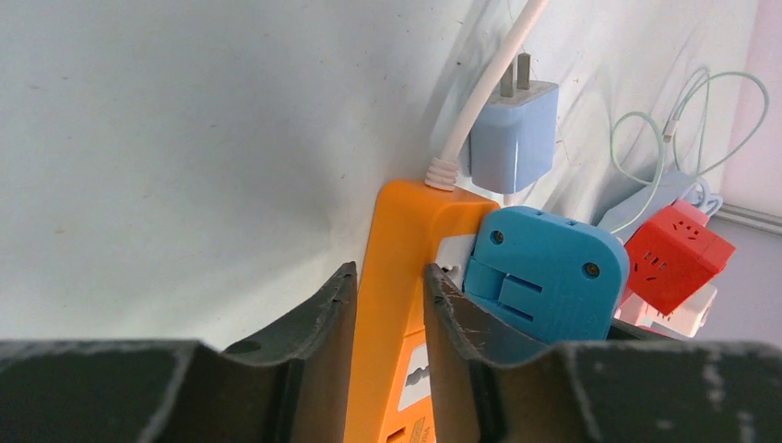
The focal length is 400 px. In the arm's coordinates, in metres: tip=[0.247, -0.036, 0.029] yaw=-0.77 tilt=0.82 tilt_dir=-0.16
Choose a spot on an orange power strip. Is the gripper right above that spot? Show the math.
Orange power strip: at (424, 214)
Where the gripper would land: (352, 249)
Offset right in the picture ≈ 0.014 m
Offset up in the picture ≈ 0.021 m
Picture right, in the arm's axes = (cos(yaw), sin(yaw)) = (cos(-0.77), sin(-0.77)) = (0.718, -0.696)
Picture up, in the arm's axes = (-sin(yaw), cos(yaw)) = (0.696, 0.718)
Move = offset right × picture right + offset up × picture up = 0.014 × (0.718, -0.696) + 0.021 × (0.696, 0.718) = (0.025, 0.005) m
Goal = tip + move = (0.247, -0.036) + (0.025, 0.005) = (0.272, -0.031) m
Distance to move = √(0.025² + 0.005²) = 0.025 m
Lined up (within 0.02 m)? 0.025 ≥ 0.02, so no
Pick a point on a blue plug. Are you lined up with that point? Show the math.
Blue plug: at (550, 263)
Where the gripper would land: (352, 249)
Offset right in the picture ≈ 0.043 m
Offset up in the picture ≈ 0.006 m, after correcting for the viewing angle (in raw pixels, the point is below the landing spot)
Picture right, in the arm's axes = (cos(yaw), sin(yaw)) = (cos(-0.77), sin(-0.77)) = (0.718, -0.696)
Picture up, in the arm's axes = (-sin(yaw), cos(yaw)) = (0.696, 0.718)
Move = offset right × picture right + offset up × picture up = 0.043 × (0.718, -0.696) + 0.006 × (0.696, 0.718) = (0.035, -0.026) m
Goal = tip + move = (0.247, -0.036) + (0.035, -0.026) = (0.282, -0.062) m
Distance to move = √(0.035² + (-0.026)²) = 0.044 m
Lined up (within 0.02 m)? 0.044 ≥ 0.02, so no
